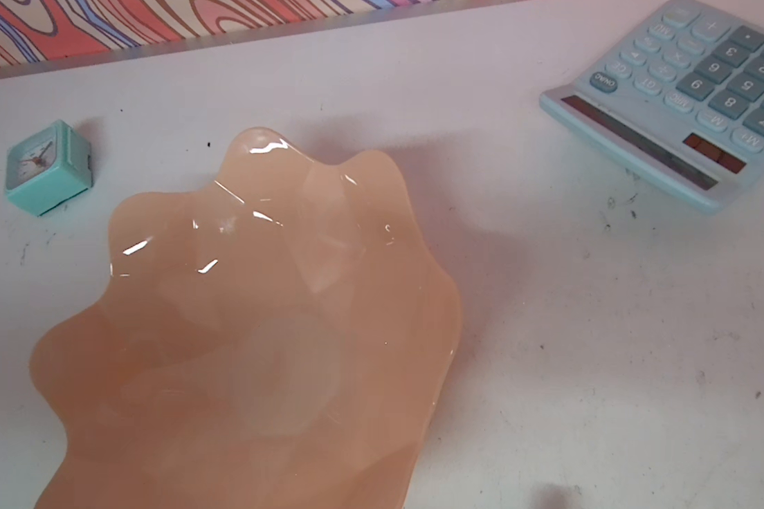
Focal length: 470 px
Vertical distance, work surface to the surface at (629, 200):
0 millimeters.
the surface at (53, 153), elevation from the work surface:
28 millimeters.
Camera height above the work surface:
268 millimeters.
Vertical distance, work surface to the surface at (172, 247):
44 millimeters.
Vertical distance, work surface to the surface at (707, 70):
22 millimeters.
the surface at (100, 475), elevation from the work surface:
45 millimeters.
